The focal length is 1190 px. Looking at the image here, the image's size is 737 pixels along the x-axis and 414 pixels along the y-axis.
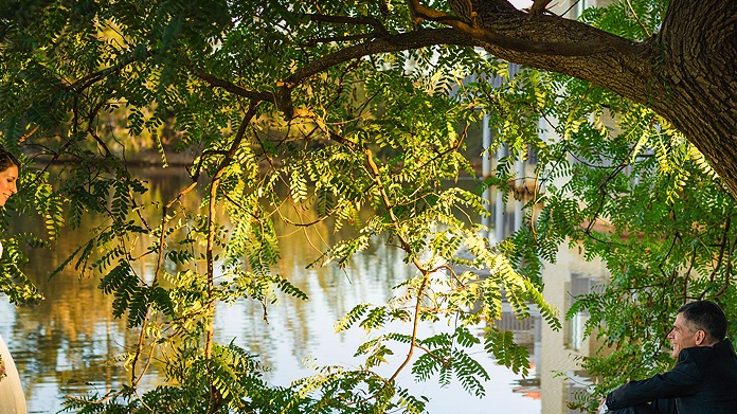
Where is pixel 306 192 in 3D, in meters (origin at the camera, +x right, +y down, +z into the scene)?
(-0.52, -0.12, 9.93)

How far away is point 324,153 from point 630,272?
2886mm

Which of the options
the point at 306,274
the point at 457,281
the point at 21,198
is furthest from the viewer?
the point at 306,274

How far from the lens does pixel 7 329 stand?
22900 millimetres

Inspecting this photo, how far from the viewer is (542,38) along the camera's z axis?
7.21 m

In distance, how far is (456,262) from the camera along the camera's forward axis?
1022 centimetres

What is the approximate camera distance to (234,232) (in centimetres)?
964

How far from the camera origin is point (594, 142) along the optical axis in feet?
35.0

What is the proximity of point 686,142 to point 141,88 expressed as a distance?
14.2 feet

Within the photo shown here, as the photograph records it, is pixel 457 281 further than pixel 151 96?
Yes

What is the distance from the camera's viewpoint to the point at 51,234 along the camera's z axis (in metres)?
9.32

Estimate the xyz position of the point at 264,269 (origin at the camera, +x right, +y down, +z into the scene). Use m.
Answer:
(-0.87, 0.52, 9.95)

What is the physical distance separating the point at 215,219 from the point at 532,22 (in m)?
3.72

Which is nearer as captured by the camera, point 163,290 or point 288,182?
point 163,290

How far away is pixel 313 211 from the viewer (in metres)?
10.8

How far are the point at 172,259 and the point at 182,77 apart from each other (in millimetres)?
1924

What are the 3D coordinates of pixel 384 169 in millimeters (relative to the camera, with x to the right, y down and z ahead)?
(137, -312, 10048)

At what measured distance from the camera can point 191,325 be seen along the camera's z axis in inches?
377

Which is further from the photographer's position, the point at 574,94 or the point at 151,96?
the point at 574,94

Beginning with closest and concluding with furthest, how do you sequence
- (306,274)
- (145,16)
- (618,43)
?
(145,16), (618,43), (306,274)

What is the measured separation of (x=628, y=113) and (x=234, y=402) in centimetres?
404

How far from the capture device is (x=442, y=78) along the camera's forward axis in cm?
1007

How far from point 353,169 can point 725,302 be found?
3.23 meters
